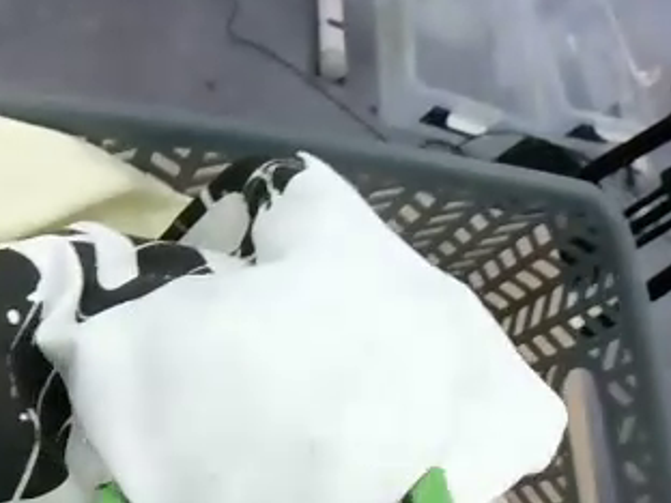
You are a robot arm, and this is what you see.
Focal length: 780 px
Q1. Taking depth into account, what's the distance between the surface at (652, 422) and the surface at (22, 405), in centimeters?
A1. 24.8 centimeters

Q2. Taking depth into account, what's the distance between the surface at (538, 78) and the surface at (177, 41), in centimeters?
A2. 84.2 centimeters

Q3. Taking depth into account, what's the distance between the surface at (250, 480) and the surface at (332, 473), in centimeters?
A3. 1.4 centimeters

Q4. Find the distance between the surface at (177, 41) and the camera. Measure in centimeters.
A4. 155.1 centimeters

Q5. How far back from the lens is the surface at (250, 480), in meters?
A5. 0.129 meters

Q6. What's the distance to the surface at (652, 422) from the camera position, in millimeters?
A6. 297 millimeters

